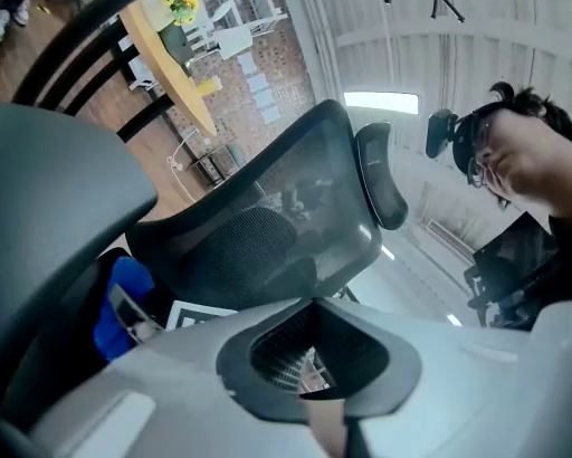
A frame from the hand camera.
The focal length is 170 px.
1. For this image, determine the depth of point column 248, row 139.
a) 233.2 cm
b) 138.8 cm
a
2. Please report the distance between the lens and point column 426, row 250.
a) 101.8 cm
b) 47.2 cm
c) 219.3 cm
c
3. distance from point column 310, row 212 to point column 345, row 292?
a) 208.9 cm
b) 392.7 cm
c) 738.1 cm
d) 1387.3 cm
b
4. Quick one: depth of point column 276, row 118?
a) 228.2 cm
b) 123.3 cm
a
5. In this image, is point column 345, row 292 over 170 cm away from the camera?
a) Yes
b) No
a
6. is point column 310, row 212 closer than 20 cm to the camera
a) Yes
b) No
b
